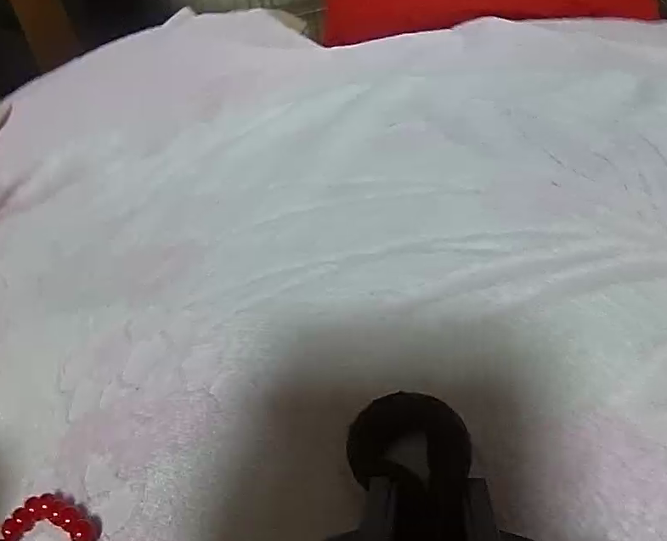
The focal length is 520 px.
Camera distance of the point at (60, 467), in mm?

175 mm

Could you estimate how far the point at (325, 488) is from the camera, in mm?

134 mm

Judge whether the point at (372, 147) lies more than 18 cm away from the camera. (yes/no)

yes

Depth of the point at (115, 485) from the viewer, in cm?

15.9 cm

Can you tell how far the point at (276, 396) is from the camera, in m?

0.164 m

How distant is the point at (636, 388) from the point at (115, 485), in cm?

17.0 cm

